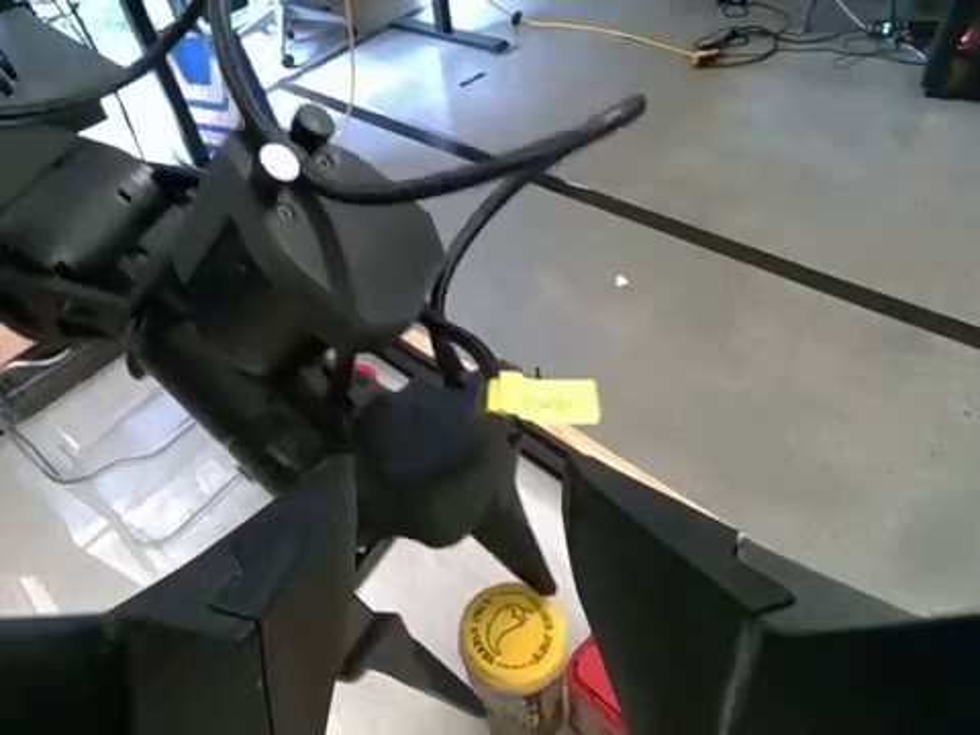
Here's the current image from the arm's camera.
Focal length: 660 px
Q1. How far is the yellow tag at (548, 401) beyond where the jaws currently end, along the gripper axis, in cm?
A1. Approximately 13.3 cm.

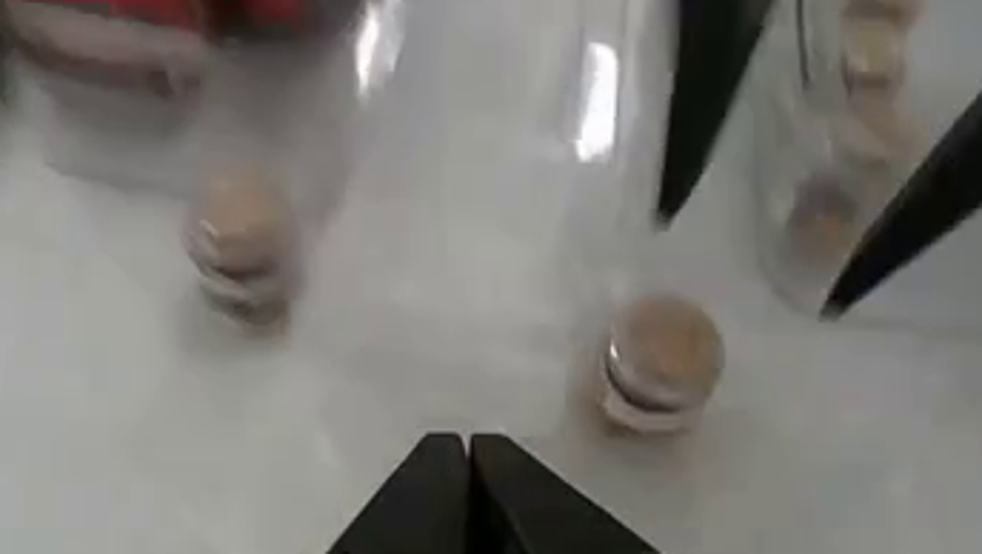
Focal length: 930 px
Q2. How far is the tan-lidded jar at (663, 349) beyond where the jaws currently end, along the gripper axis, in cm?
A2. Approximately 19.6 cm.

